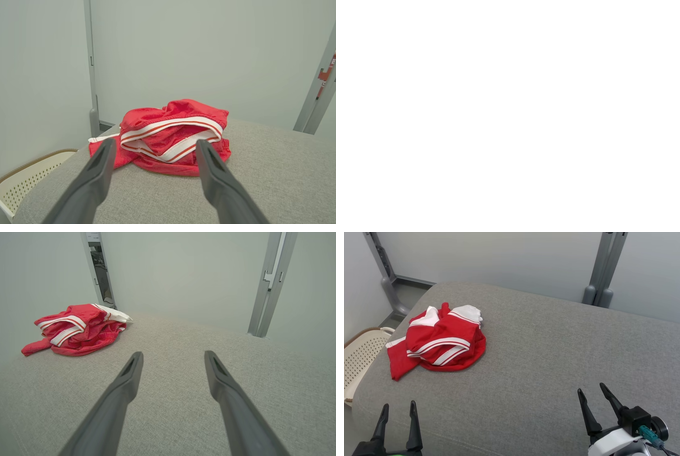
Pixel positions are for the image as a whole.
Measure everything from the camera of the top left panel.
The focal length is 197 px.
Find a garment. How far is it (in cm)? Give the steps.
Pixel: (172, 136)
Edge pixels: (158, 173), (162, 108)
Size in pixels = sqrt((162 - 158)^2 + (173 - 108)^2) = 65 px
Actual size: about 11.0 cm
Distance = focal length * actual size / size in pixels = 197 * 11.0 / 65 = 33.3 cm
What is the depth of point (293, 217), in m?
0.255
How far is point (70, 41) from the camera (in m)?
0.674
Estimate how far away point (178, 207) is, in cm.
26.9
